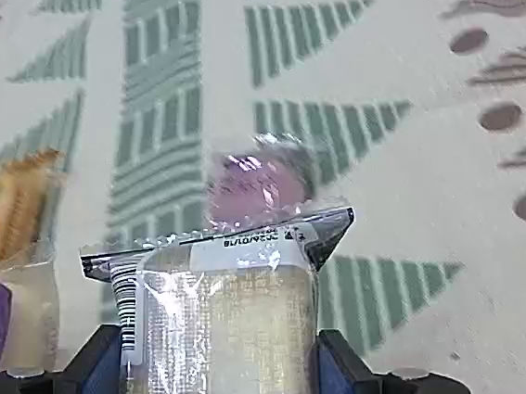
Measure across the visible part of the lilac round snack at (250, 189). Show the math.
Actual size ≈ 3.9 cm
Edges: (210, 189), (306, 189)
Apparent size = 306 - 210 = 96 px
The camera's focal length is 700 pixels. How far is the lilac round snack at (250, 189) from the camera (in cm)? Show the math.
Distance from the camera = focal length * actual size / apparent size = 700 * 3.9 / 96 = 28.4 cm
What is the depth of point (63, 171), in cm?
38.3
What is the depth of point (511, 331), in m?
0.21
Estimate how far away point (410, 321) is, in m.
0.23
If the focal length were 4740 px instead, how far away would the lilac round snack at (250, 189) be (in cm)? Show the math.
Distance from the camera = focal length * actual size / apparent size = 4740 * 3.9 / 96 = 192.6 cm
